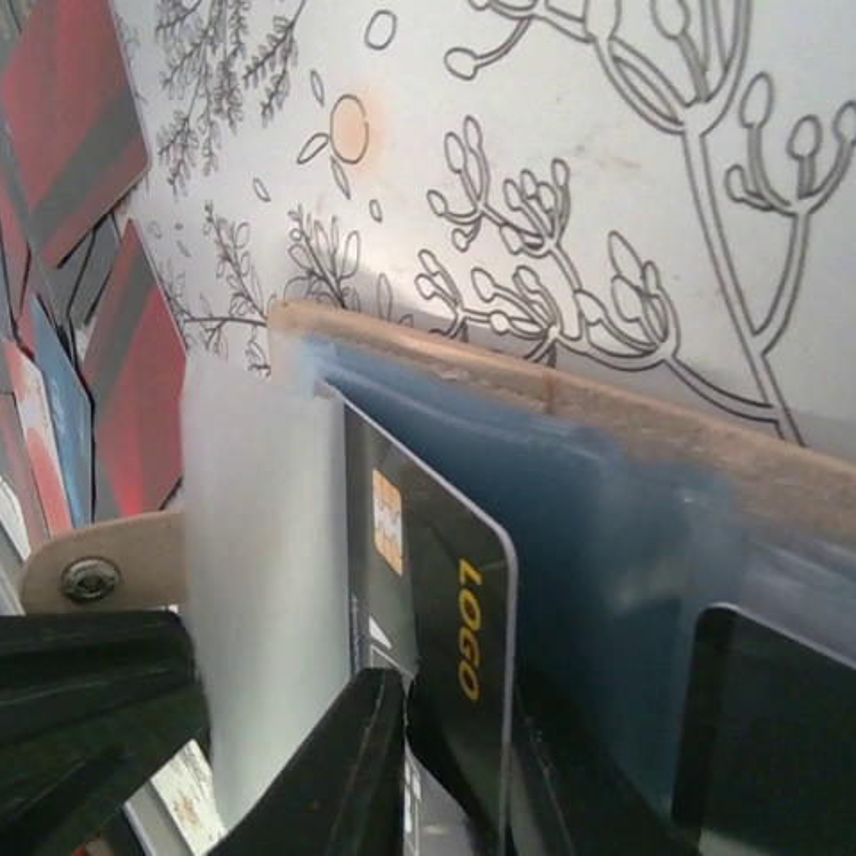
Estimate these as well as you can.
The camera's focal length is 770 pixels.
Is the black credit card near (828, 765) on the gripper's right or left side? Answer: With respect to the fingers, the black credit card near (828, 765) is located on the right.
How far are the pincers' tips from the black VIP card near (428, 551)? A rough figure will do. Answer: Distance from the fingertips to the black VIP card near (428, 551): 1 in.
